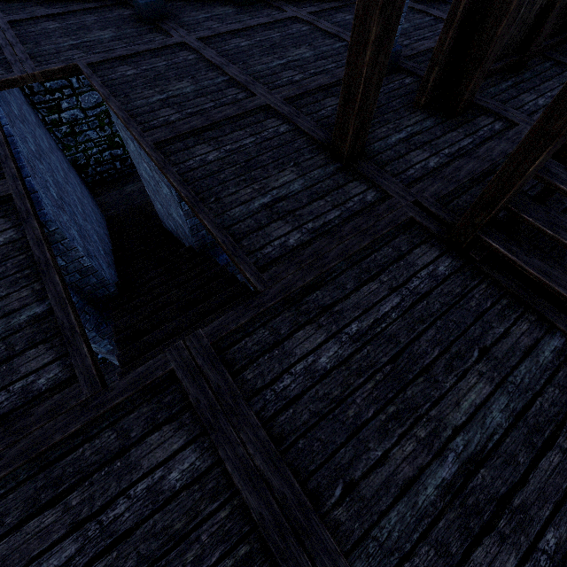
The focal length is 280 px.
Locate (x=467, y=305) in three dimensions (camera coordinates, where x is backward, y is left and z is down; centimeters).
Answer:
(-274, -178, 21)

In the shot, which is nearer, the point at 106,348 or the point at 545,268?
the point at 545,268

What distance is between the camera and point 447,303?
9.00 ft

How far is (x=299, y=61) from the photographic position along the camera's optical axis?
5527mm

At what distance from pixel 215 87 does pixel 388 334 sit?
4.98m

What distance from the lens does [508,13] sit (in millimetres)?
3480

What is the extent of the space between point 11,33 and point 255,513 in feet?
31.0

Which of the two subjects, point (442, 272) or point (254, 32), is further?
point (254, 32)

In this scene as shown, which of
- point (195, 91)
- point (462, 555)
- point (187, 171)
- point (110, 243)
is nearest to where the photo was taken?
point (462, 555)

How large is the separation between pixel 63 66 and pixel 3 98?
4.38ft

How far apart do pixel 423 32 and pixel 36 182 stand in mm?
8348

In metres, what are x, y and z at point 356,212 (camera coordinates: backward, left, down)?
(-3.39, -0.87, -0.85)

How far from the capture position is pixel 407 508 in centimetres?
190

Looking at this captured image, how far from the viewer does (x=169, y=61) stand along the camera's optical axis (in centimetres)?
539

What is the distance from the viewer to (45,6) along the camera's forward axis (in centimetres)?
681

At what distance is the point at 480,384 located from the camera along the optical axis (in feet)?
7.70

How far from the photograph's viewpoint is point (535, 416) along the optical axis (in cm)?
222

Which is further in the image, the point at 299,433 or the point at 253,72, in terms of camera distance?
the point at 253,72

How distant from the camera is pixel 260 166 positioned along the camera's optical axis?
380cm

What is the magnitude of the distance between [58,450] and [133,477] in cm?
60

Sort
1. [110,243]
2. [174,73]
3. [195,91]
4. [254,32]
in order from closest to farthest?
[195,91]
[174,73]
[254,32]
[110,243]

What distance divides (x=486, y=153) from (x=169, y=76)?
5.36m

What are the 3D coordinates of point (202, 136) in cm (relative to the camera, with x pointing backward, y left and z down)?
(-411, 118, -213)
